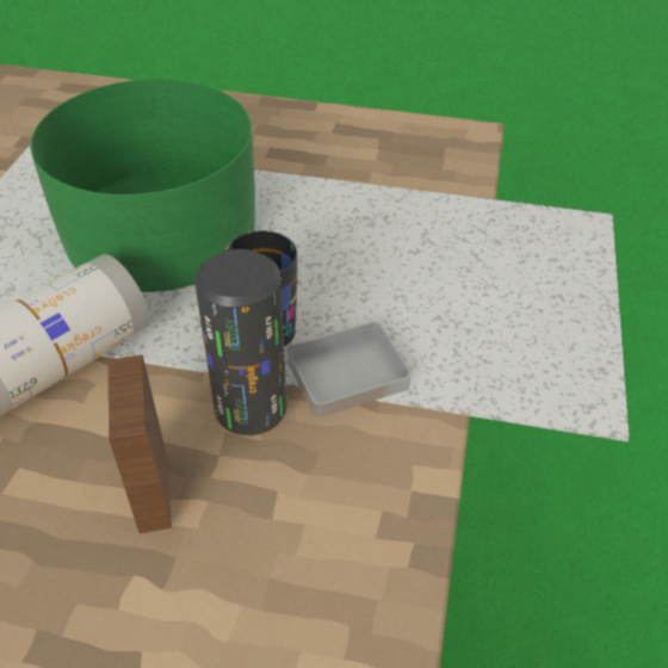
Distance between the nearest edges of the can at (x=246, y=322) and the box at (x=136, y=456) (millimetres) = 42
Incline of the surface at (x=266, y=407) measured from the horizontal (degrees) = 90
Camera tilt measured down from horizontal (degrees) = 45
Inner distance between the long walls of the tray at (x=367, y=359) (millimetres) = 61
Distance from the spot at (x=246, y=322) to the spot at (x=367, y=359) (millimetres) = 156
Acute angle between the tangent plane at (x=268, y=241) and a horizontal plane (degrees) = 89
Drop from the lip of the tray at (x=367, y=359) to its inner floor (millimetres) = 12
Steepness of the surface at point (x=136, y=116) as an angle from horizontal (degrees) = 89
